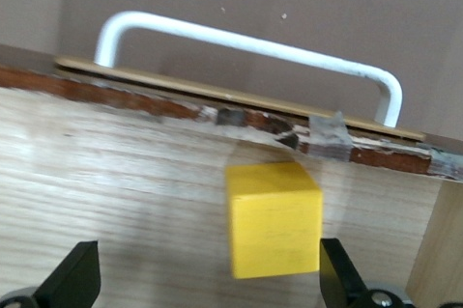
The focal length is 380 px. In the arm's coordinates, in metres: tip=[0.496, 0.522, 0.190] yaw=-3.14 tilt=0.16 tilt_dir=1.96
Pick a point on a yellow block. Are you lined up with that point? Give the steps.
Yellow block: at (274, 198)
Spot straight below the gripper: (209, 173)
Offset right in the picture ≈ 0.031 m
Offset up in the picture ≈ 0.011 m, ignoring height (the point only appears below the landing spot because of the viewpoint)
Picture right, in the arm's axes = (cos(yaw), sin(yaw)) = (cos(-3.14), sin(-3.14)) = (-1.000, -0.002)
Picture up, in the arm's axes = (-sin(yaw), cos(yaw)) = (0.002, -1.000)
Move = offset right × picture right + offset up × picture up = 0.031 × (-1.000, -0.002) + 0.011 × (0.002, -1.000) = (-0.031, -0.011) m
Target = tip + move = (0.496, 0.522) + (-0.031, -0.011) = (0.465, 0.511) m
Length of the move = √((-0.031)² + (-0.011)²) = 0.033 m
Lined up (within 0.02 m)? 0.033 ≥ 0.02, so no
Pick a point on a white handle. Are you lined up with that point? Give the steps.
White handle: at (120, 22)
Spot straight below the gripper: (209, 173)
Offset right in the picture ≈ -0.042 m
Offset up in the picture ≈ 0.095 m
Picture right, in the arm's axes = (cos(yaw), sin(yaw)) = (cos(-3.14), sin(-3.14)) = (-1.000, -0.002)
Picture up, in the arm's axes = (-sin(yaw), cos(yaw)) = (0.002, -1.000)
Move = offset right × picture right + offset up × picture up = -0.042 × (-1.000, -0.002) + 0.095 × (0.002, -1.000) = (0.042, -0.095) m
Target = tip + move = (0.496, 0.522) + (0.042, -0.095) = (0.538, 0.427) m
Length of the move = √(0.042² + (-0.095)²) = 0.104 m
Lined up (within 0.02 m)? 0.104 ≥ 0.02, so no
